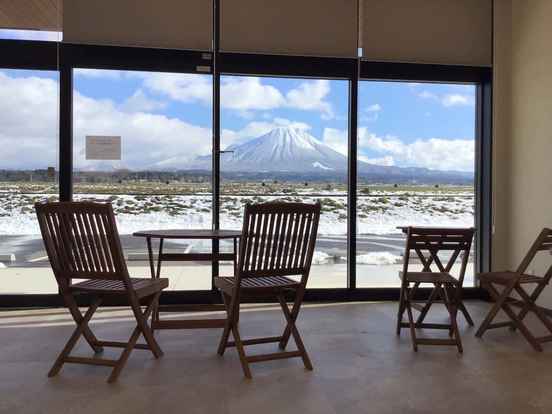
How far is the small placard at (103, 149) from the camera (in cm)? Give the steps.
Opposite edges: (85, 147), (121, 147)
Actual size ~ 38.3 cm
Size in the image = 121 - 85 = 36 px
Focal length ~ 480 px
Depth = focal length * actual size / size in the image = 480 * 38.3 / 36 = 510.7 cm
